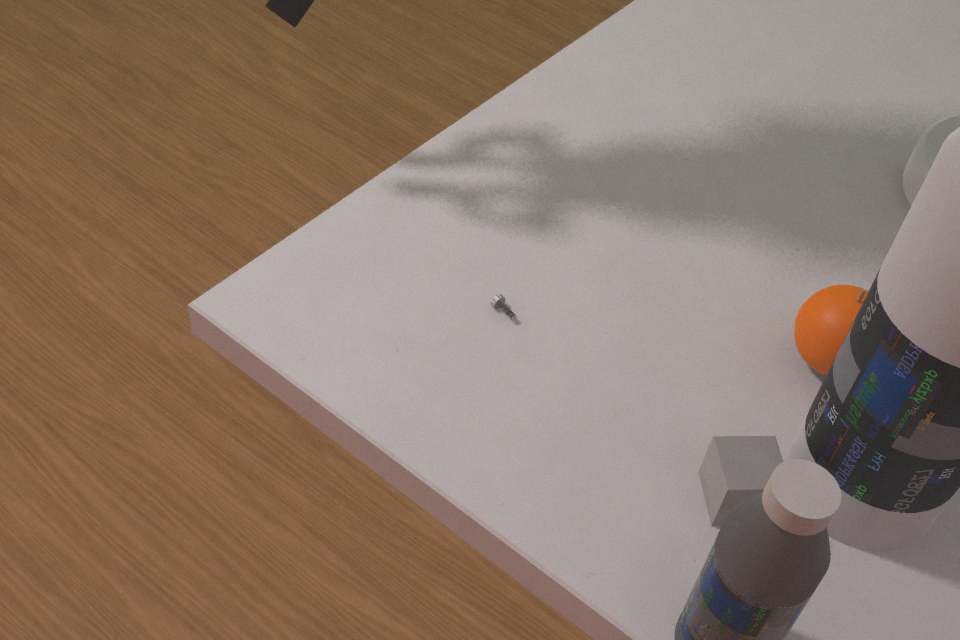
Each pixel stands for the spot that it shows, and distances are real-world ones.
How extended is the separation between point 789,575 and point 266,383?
34.5 centimetres

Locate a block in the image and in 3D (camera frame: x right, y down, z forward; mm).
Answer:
(736, 471), at (139, 82, 605)

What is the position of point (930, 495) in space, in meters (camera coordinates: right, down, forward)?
(0.235, 0.091, 0.581)

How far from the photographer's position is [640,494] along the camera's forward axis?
0.633 meters

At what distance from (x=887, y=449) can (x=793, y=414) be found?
0.122 m

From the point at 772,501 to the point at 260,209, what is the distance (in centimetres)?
146.2

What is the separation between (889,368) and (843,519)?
0.114m

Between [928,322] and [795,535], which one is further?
[928,322]

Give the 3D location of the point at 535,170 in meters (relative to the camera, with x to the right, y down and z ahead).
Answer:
(0.041, -0.110, 0.817)

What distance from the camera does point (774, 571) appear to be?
0.482 metres

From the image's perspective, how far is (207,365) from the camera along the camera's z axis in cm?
159.7

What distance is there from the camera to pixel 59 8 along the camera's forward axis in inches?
84.77

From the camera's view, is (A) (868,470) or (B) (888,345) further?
(A) (868,470)

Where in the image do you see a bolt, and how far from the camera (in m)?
(499, 303), 0.715 m

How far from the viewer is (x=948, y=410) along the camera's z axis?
1.734 ft

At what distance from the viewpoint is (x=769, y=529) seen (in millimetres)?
478

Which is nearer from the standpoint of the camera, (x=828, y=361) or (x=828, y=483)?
(x=828, y=483)

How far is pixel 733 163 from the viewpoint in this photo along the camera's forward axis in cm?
84.3

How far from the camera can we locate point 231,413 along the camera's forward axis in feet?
5.066
